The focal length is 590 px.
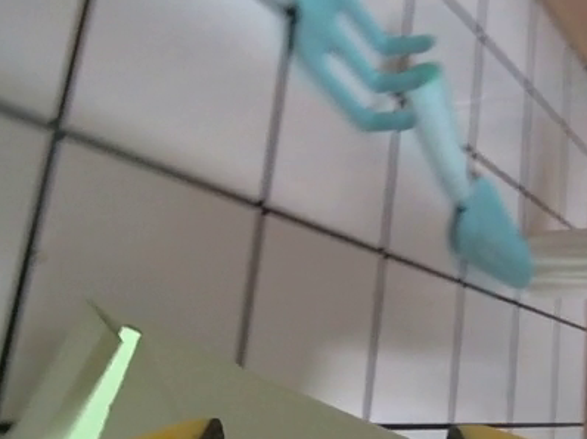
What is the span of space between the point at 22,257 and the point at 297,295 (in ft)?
0.43

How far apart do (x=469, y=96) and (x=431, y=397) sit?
0.734 feet

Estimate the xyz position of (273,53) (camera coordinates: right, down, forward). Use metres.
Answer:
(-0.009, -0.081, 0.287)

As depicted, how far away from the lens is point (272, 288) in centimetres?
27.7

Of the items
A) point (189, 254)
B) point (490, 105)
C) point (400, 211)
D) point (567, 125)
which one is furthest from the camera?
point (567, 125)

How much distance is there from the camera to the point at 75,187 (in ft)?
0.69

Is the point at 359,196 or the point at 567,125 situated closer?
the point at 359,196

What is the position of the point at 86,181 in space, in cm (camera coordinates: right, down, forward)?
(-7.4, -1.3, 21.4)

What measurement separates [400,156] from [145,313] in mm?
199

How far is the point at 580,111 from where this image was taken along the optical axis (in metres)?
0.64

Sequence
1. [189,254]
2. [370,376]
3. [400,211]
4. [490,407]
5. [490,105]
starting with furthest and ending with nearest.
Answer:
[490,105] → [490,407] → [400,211] → [370,376] → [189,254]

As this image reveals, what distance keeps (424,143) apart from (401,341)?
0.416 ft

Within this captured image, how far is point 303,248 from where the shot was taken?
0.965 ft

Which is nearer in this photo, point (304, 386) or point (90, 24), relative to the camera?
point (90, 24)

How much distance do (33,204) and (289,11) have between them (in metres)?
0.16

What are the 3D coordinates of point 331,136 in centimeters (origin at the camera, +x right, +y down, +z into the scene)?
(2.1, -4.5, 31.6)

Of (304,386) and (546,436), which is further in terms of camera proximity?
(546,436)

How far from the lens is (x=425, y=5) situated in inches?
15.63

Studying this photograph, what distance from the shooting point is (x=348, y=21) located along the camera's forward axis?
329mm

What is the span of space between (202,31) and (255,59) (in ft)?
0.10

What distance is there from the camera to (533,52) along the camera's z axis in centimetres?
53.8

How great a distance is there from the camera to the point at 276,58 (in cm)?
28.9

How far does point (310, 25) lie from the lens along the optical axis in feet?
0.97
